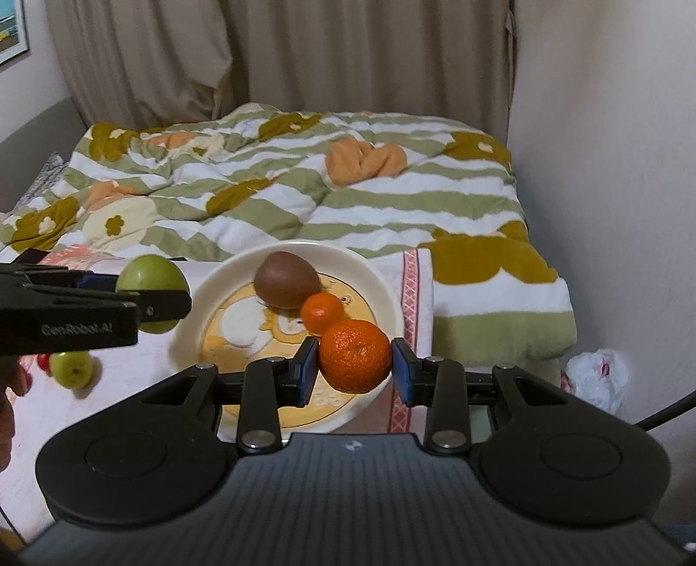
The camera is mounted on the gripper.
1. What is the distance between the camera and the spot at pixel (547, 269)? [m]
Maybe 0.425 m.
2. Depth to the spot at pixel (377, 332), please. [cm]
Somewhere near 13.5 cm.
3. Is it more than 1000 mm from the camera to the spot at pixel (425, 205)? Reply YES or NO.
NO
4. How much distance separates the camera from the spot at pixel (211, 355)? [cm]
It's roughly 26.6 cm from the lens.
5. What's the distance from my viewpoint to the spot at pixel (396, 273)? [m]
Maybe 0.342 m.
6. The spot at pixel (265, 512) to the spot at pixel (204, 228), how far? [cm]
Around 67.8 cm, point to point.
